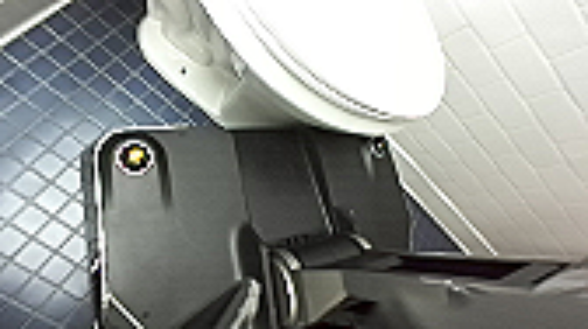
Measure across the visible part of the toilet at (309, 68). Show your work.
Real span: about 67.6 cm
Opposite edges: (155, 68), (442, 68)
Span in the image = 442 - 155 = 287 px
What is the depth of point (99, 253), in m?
0.436
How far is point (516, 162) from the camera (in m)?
0.884
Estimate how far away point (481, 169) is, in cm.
97.4
